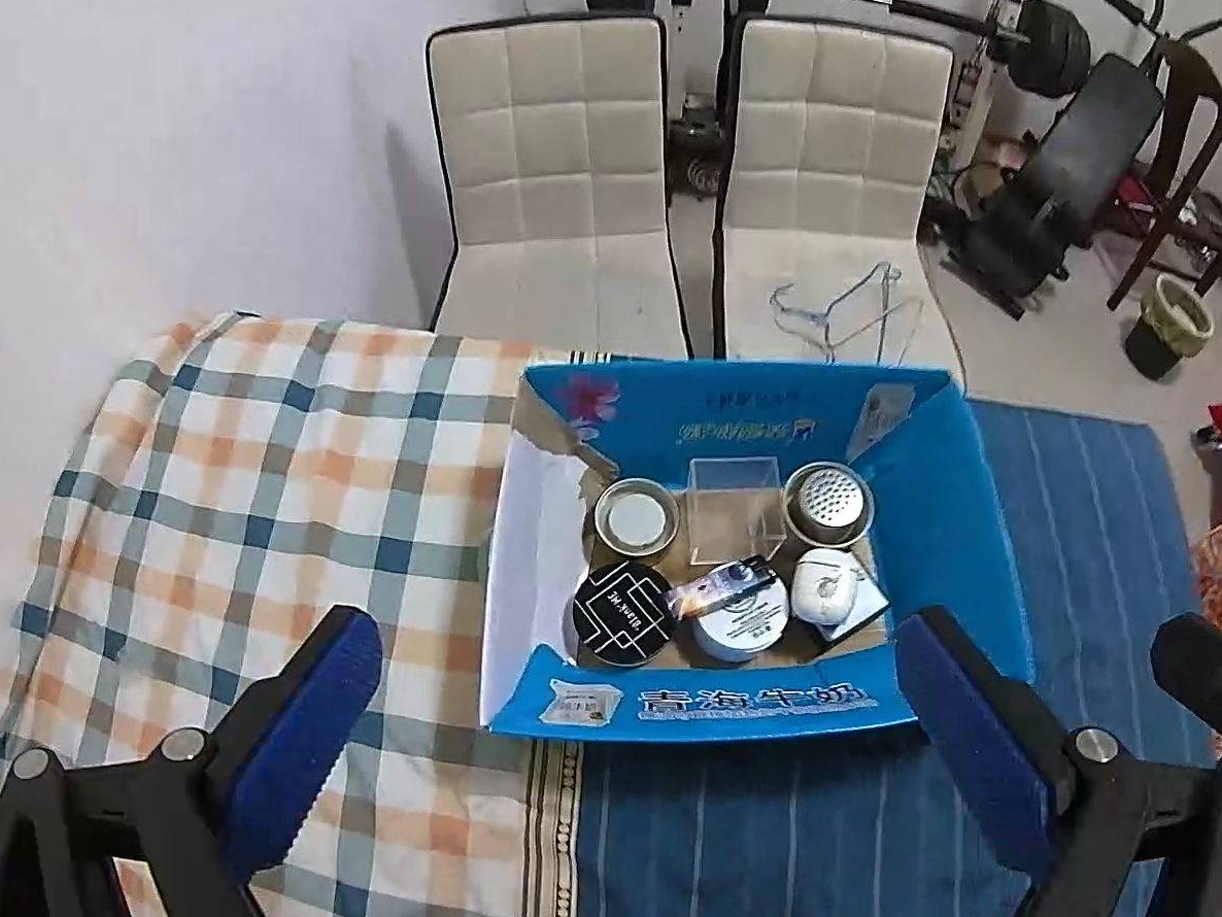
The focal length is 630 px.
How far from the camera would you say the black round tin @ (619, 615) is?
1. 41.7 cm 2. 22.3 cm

1. 41.7 cm

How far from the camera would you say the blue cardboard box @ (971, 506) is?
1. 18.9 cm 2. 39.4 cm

2. 39.4 cm

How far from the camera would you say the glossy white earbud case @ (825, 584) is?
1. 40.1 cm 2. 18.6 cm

1. 40.1 cm

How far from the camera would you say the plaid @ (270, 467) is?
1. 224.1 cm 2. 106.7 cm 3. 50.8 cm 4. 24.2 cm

3. 50.8 cm

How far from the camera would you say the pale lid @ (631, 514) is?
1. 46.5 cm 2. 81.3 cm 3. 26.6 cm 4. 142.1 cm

1. 46.5 cm

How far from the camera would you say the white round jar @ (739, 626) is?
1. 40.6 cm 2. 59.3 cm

1. 40.6 cm

